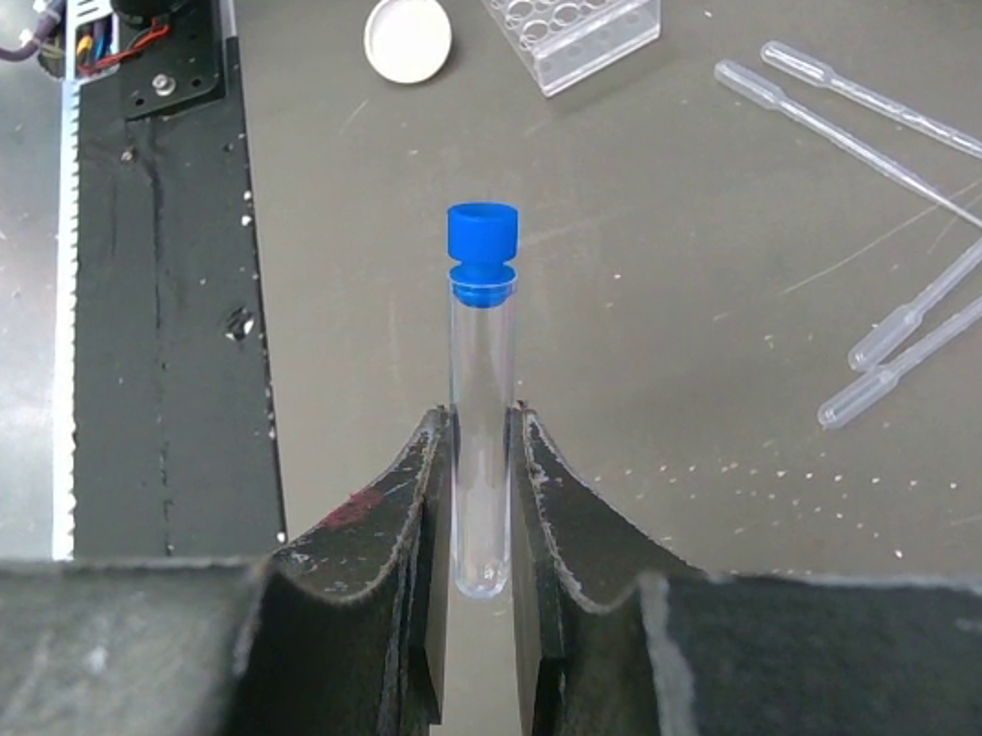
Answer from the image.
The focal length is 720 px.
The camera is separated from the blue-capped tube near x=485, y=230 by 0.122 m.
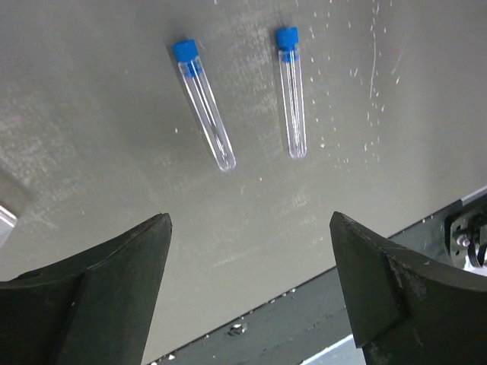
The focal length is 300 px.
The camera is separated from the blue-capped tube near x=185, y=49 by 0.163 m.
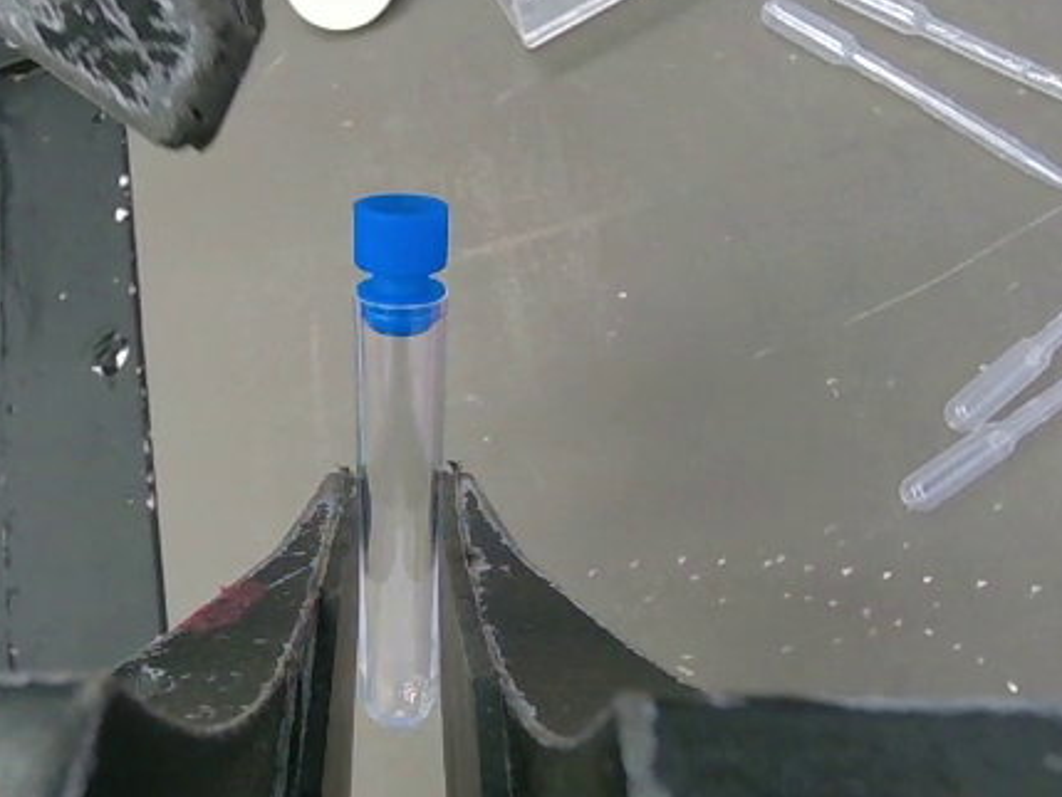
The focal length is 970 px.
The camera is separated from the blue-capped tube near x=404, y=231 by 0.122 m.
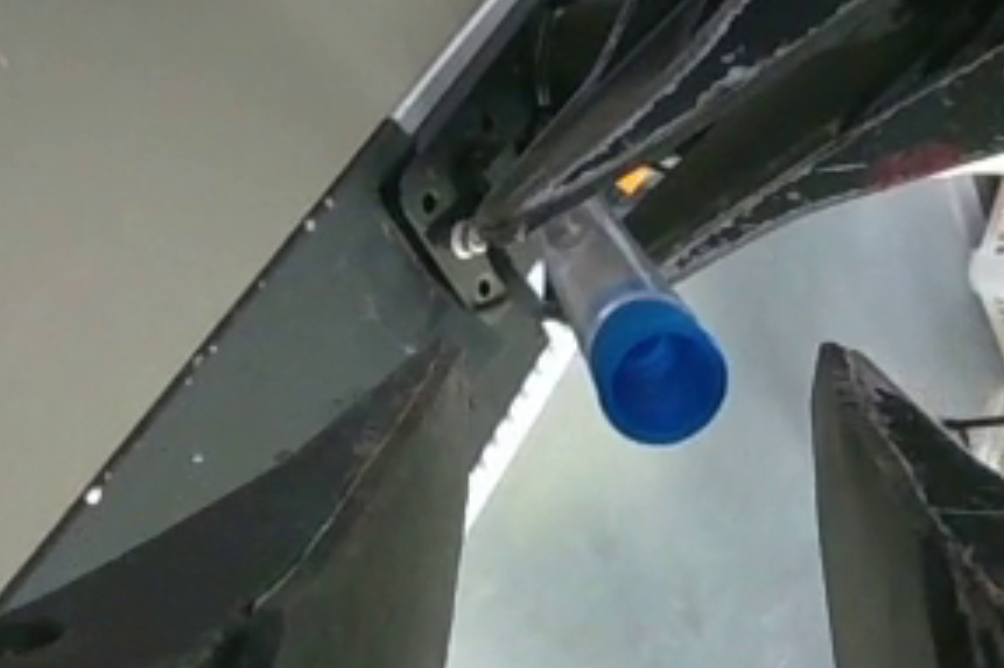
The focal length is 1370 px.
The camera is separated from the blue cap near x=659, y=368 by 0.137 m.
